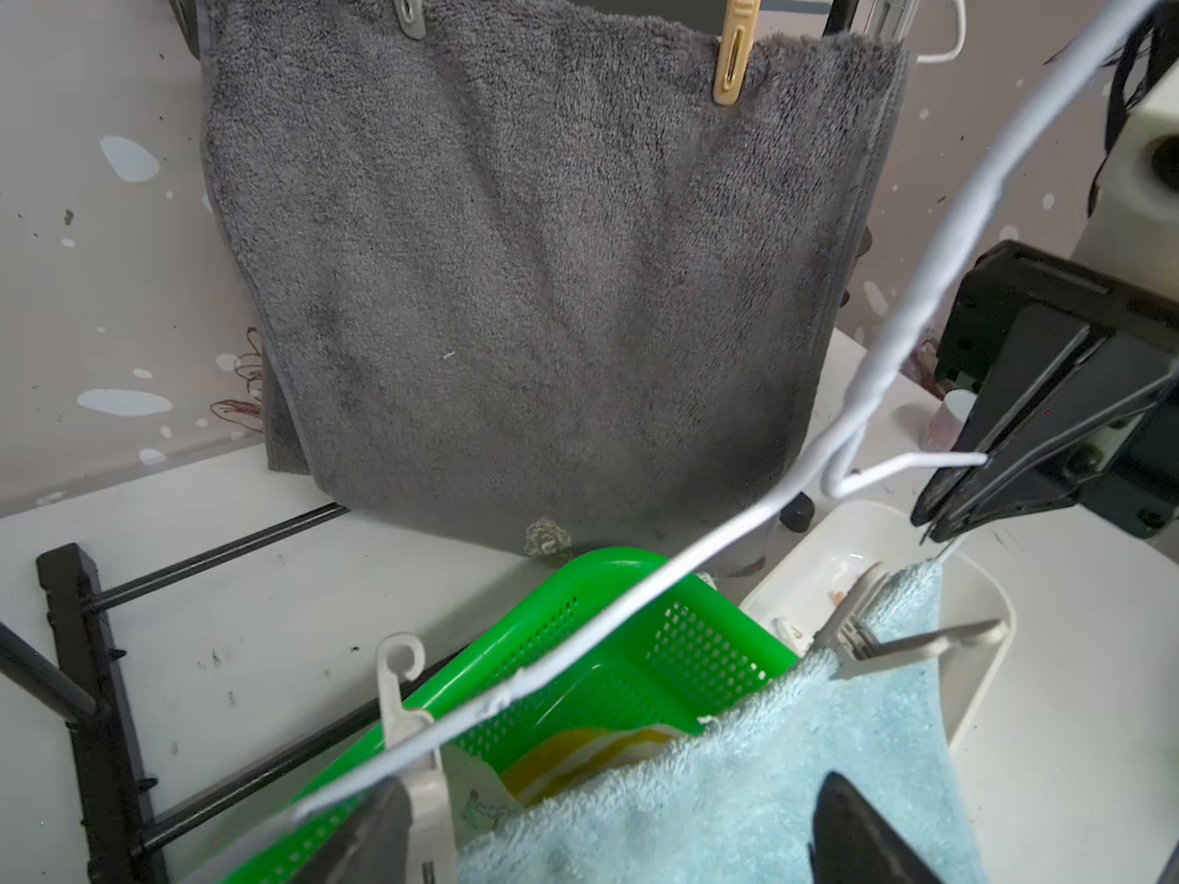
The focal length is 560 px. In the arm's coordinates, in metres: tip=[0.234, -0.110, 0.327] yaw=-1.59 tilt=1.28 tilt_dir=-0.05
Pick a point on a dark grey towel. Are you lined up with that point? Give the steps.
Dark grey towel: pixel (548, 254)
Going straight down, the gripper lands: below the picture
Error right in the picture ≈ -0.032 m
Error up in the picture ≈ 0.304 m
Picture right, in the arm's axes = (cos(yaw), sin(yaw)) = (cos(-1.59), sin(-1.59)) = (-0.019, -1.000)
Picture up, in the arm's axes = (-sin(yaw), cos(yaw)) = (1.000, -0.019)
Move = error right × picture right + error up × picture up = -0.032 × (-0.019, -1.000) + 0.304 × (1.000, -0.019) = (0.305, 0.026) m
Goal = tip + move = (0.234, -0.110) + (0.305, 0.026) = (0.539, -0.084) m
Length of the move = √(0.305² + 0.026²) = 0.306 m
Lined up (within 0.02 m)? 0.306 ≥ 0.02, so no
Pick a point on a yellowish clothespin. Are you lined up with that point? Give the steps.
Yellowish clothespin: pixel (736, 44)
Going straight down, the gripper lands: below the picture
Error right in the picture ≈ 0.054 m
Error up in the picture ≈ 0.291 m
Picture right, in the arm's axes = (cos(yaw), sin(yaw)) = (cos(-1.59), sin(-1.59)) = (-0.019, -1.000)
Picture up, in the arm's axes = (-sin(yaw), cos(yaw)) = (1.000, -0.019)
Move = error right × picture right + error up × picture up = 0.054 × (-0.019, -1.000) + 0.291 × (1.000, -0.019) = (0.290, -0.060) m
Goal = tip + move = (0.234, -0.110) + (0.290, -0.060) = (0.524, -0.170) m
Length of the move = √(0.290² + (-0.060)²) = 0.296 m
Lined up (within 0.02 m)? 0.296 ≥ 0.02, so no
